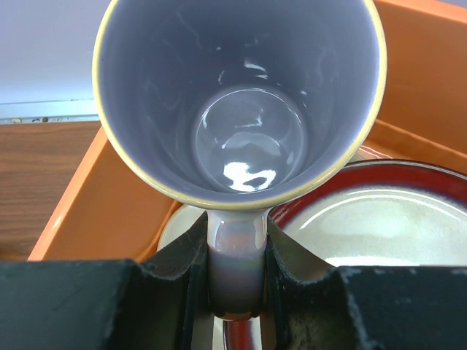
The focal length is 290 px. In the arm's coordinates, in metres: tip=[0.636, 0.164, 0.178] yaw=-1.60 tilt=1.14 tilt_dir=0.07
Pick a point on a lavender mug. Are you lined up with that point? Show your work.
Lavender mug: at (236, 103)
Where the gripper would land if it went straight down: (236, 213)
Gap right in the picture ≈ 0.004 m
Gap up in the picture ≈ 0.051 m
Picture right, in the arm's axes = (cos(yaw), sin(yaw)) = (cos(-1.60), sin(-1.60)) = (-0.029, -1.000)
Picture up, in the arm's axes = (-sin(yaw), cos(yaw)) = (1.000, -0.029)
Move = gap right × picture right + gap up × picture up = 0.004 × (-0.029, -1.000) + 0.051 × (1.000, -0.029) = (0.051, -0.005) m
New position = tip + move = (0.636, 0.164) + (0.051, -0.005) = (0.687, 0.159) m
Length of the move = √(0.051² + (-0.005)²) = 0.051 m
Lined up (within 0.02 m)? 0.051 ≥ 0.02, so no
